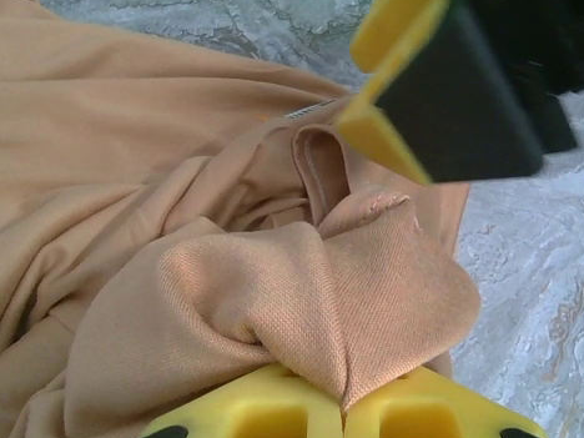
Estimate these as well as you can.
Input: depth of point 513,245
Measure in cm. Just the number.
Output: 29.3
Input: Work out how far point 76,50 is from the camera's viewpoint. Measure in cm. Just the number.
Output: 26.4
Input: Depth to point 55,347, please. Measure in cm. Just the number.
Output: 17.0
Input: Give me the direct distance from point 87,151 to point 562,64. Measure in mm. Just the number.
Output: 211
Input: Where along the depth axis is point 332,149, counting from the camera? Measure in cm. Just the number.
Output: 22.7
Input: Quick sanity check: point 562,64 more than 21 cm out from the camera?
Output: no
